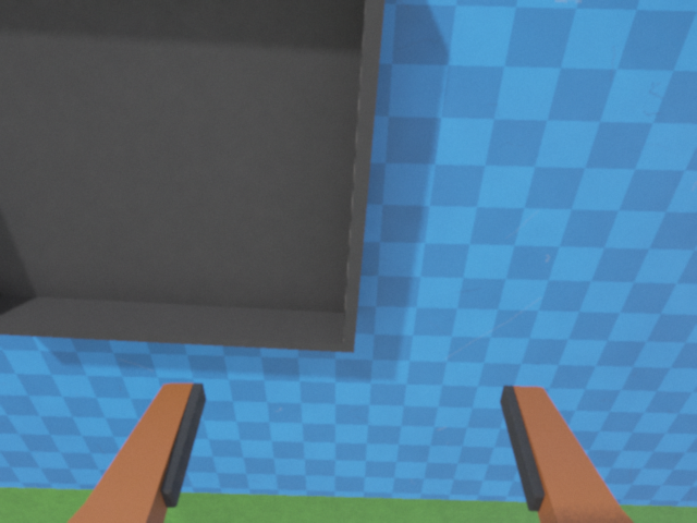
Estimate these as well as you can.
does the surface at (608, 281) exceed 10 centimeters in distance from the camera yes
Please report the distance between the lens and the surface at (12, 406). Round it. 37 centimeters
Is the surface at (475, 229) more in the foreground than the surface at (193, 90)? no
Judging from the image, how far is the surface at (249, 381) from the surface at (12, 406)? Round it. 16 centimeters
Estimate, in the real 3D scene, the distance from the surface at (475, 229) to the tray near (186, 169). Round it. 14 centimeters
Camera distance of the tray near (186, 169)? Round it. 25 centimeters
